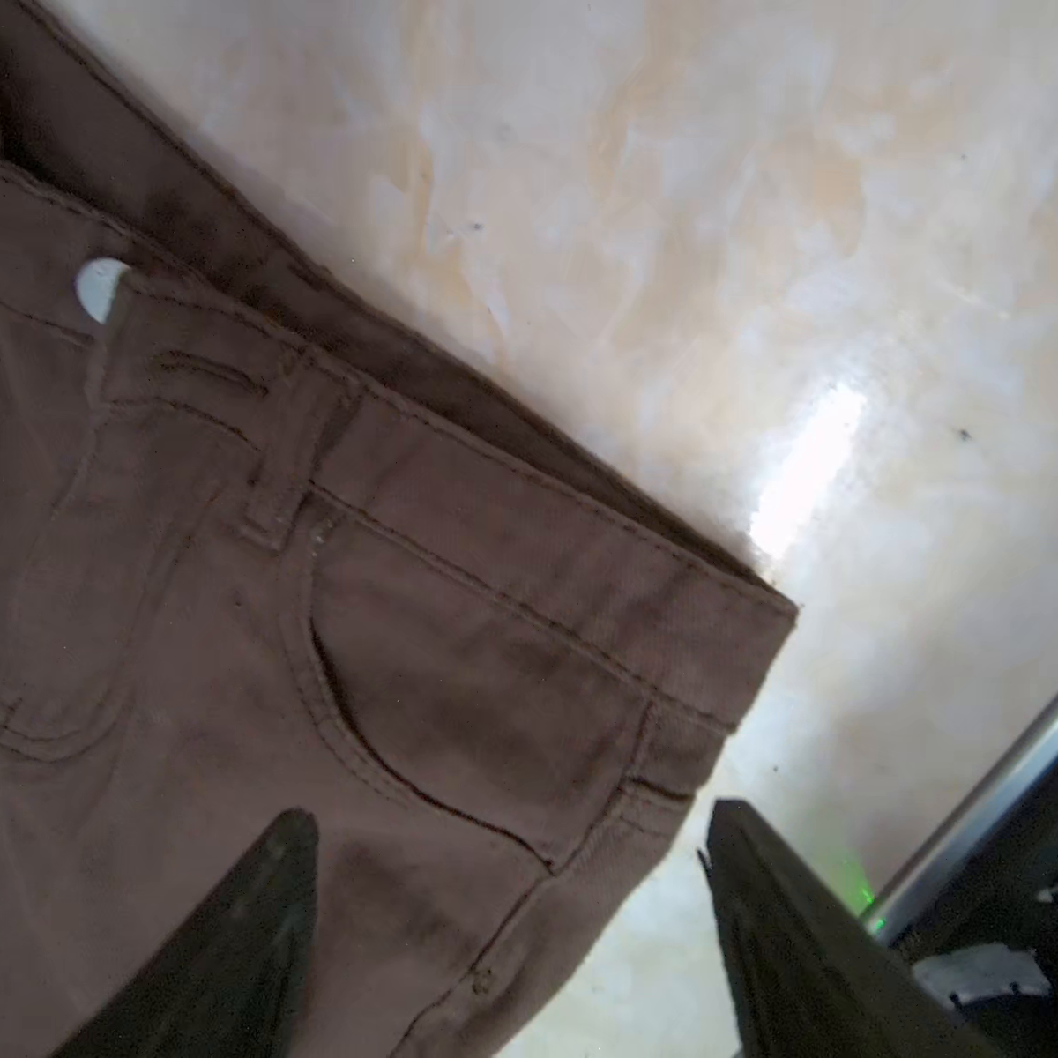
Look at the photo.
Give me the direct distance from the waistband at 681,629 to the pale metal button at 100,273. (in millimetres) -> 181 mm.
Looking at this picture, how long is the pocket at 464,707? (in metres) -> 0.109 m.
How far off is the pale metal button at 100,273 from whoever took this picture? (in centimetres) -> 15.9 cm.
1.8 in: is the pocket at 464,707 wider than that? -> Yes.
